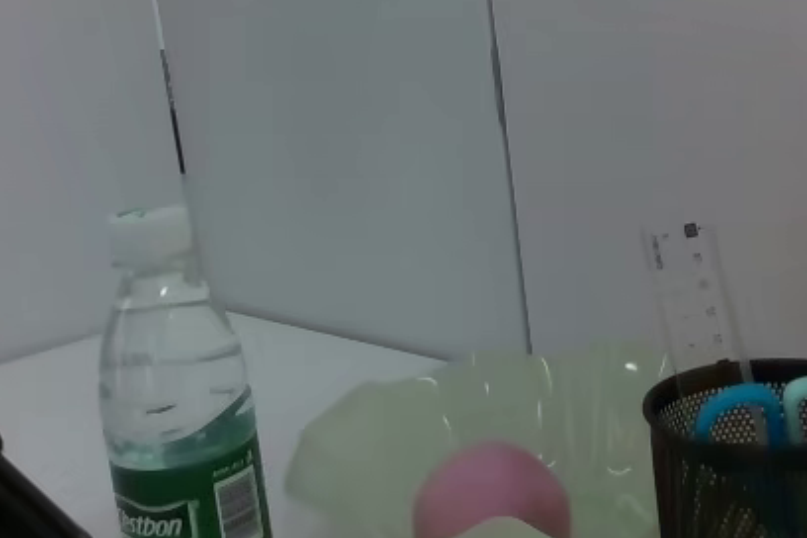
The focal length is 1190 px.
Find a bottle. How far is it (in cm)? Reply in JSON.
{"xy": [184, 453], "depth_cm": 46.4}
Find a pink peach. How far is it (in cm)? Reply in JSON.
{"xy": [493, 495], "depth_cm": 48.7}
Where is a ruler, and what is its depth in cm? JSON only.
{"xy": [695, 297], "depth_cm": 43.3}
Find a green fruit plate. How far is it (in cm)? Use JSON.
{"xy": [362, 440], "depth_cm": 57.0}
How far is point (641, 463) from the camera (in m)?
0.599
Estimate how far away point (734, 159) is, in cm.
60.9
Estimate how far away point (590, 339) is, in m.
0.717
